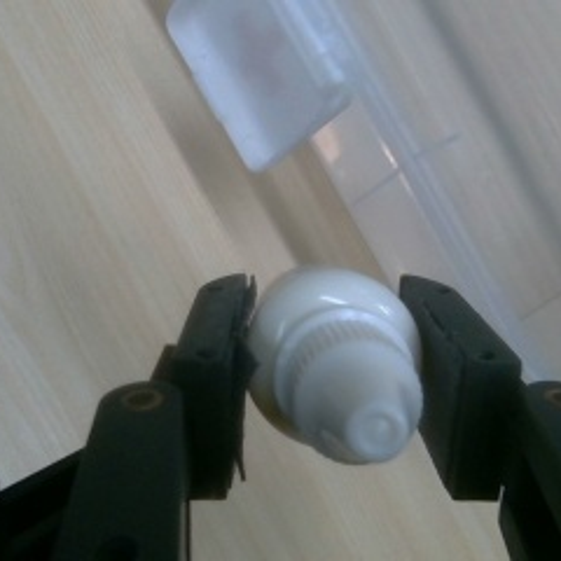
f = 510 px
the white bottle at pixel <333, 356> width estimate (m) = 0.03
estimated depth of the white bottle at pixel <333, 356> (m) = 0.07
